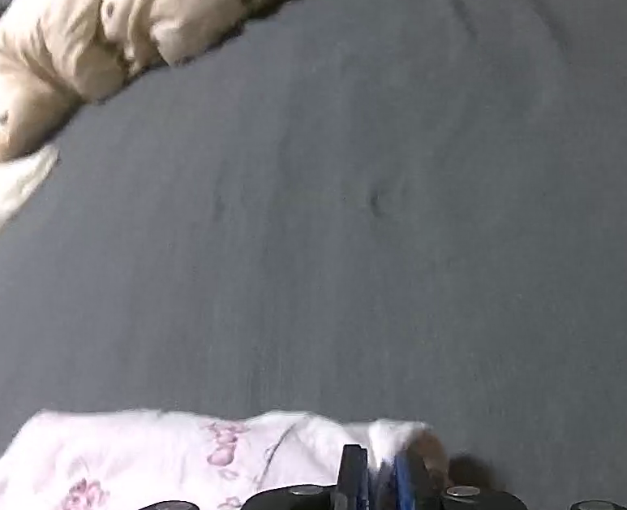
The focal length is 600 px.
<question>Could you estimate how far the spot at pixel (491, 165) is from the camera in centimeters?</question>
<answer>31.3 cm.</answer>
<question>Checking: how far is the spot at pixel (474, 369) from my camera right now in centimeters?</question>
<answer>22.7 cm.</answer>
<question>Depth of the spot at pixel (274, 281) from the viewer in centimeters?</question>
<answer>32.7 cm.</answer>
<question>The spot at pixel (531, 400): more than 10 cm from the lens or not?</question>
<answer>Yes.</answer>
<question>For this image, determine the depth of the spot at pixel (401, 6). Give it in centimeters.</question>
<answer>55.6 cm.</answer>
